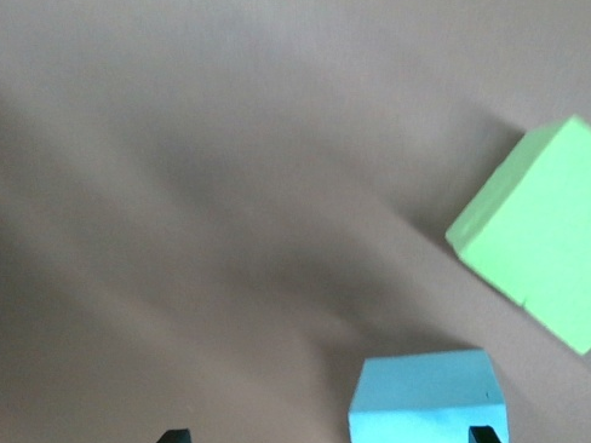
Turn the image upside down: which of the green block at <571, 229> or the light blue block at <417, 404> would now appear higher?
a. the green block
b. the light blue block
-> b
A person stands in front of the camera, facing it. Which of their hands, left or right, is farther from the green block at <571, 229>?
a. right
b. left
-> a
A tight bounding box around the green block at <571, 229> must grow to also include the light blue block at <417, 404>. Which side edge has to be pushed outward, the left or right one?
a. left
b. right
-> a
